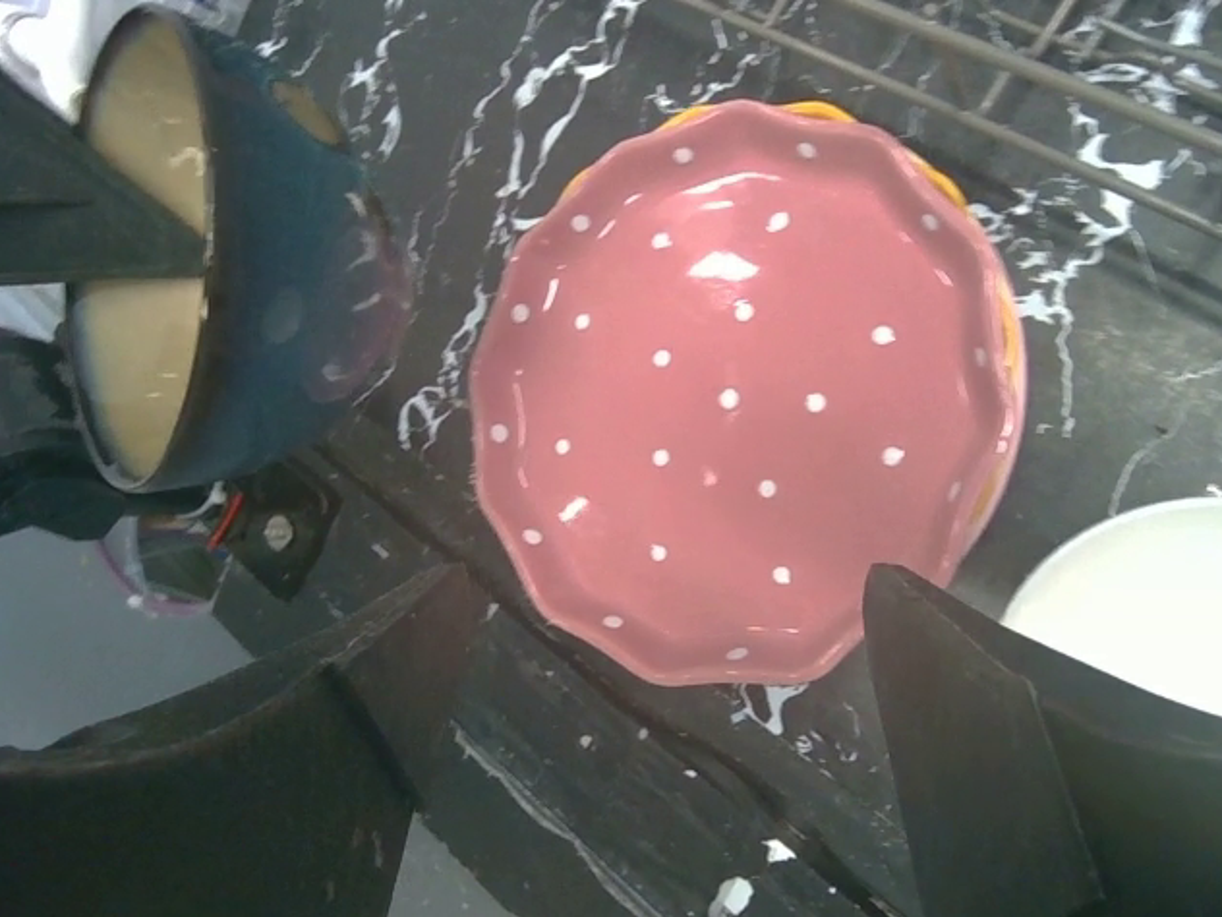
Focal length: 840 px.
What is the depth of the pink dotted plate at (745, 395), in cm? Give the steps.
Actual size ≈ 19.3 cm
Edges: (531, 595), (952, 204)
Apparent size = √((952 − 531)² + (595 − 204)²) = 575 px
Distance = focal length × actual size / apparent size = 840 × 19.3 / 575 = 28.2 cm
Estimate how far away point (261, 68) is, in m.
0.196
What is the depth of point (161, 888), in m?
0.061
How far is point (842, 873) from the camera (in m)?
0.327
